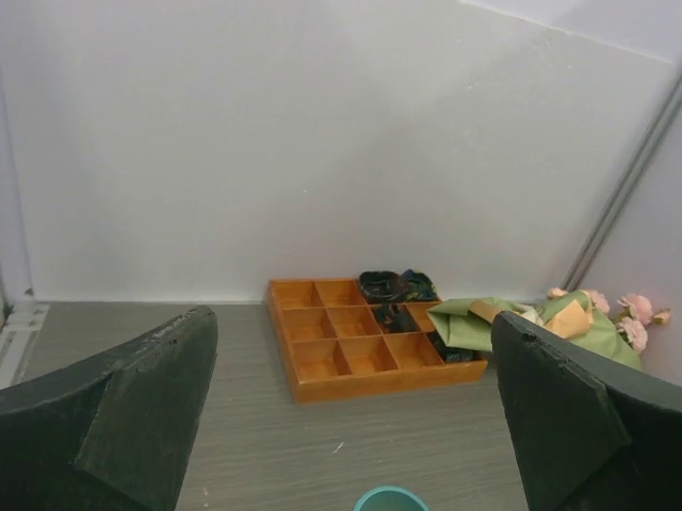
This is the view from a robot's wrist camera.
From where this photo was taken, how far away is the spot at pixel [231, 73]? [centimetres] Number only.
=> 68.5
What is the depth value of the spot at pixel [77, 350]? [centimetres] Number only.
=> 71.4
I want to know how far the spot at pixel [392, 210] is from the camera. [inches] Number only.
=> 34.9
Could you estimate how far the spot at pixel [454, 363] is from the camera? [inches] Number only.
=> 31.0
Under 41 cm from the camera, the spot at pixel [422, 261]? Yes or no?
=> No.
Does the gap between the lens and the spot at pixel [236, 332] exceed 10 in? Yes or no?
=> Yes.
